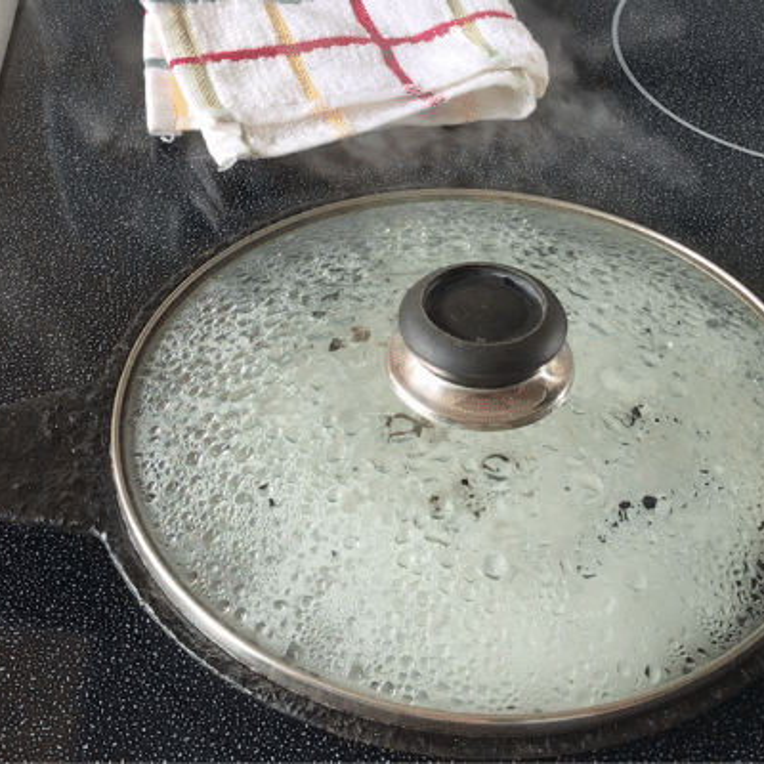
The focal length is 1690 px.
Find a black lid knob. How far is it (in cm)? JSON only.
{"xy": [482, 323], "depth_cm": 57.4}
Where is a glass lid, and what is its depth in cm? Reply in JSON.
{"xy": [468, 507], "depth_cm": 57.5}
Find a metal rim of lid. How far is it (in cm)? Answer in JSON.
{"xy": [455, 717], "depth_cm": 55.1}
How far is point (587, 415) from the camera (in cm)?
59.9
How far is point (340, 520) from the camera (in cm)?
57.4
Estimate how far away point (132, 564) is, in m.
0.590
